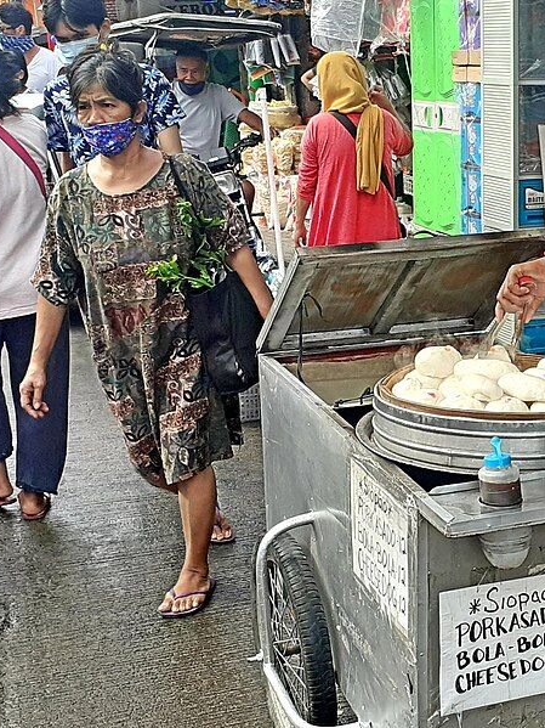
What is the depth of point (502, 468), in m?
1.782
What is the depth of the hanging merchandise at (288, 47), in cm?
871.9
